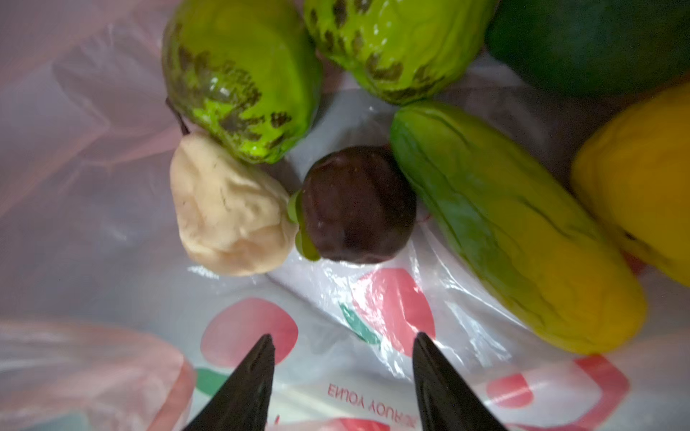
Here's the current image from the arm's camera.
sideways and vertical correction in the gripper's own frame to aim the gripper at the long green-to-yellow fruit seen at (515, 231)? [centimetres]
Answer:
6.6cm right / 4.0cm up.
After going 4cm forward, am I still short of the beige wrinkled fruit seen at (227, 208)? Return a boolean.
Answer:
True
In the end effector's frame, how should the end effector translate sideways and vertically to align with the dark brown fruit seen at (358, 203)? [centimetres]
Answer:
0.9cm right / 4.1cm up.
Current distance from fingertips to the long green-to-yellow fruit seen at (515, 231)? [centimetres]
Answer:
Approx. 7.9cm.
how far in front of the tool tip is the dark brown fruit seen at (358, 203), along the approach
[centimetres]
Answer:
Approx. 3.5cm.
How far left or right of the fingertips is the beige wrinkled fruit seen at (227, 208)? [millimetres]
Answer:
57mm left.
